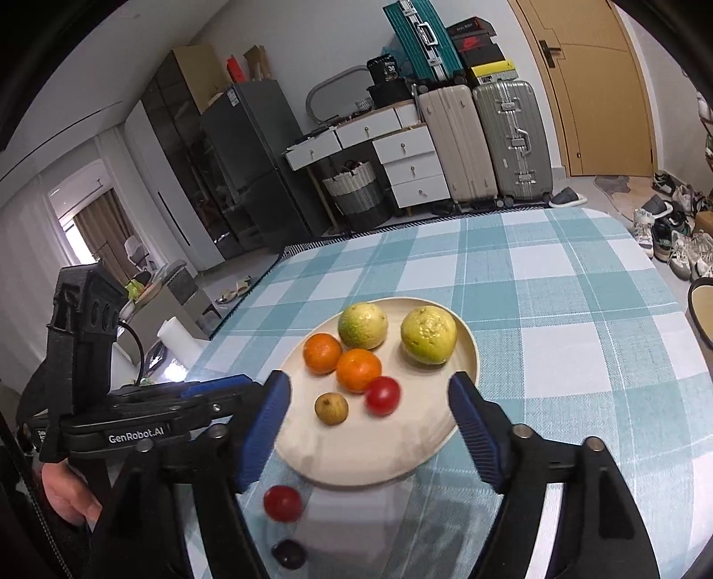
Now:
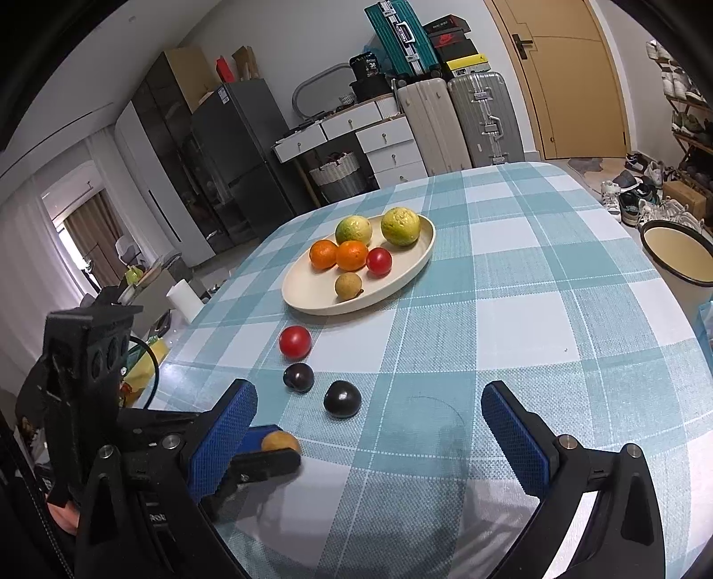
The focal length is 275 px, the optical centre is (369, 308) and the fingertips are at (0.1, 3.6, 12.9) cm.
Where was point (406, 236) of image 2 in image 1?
[435, 357]
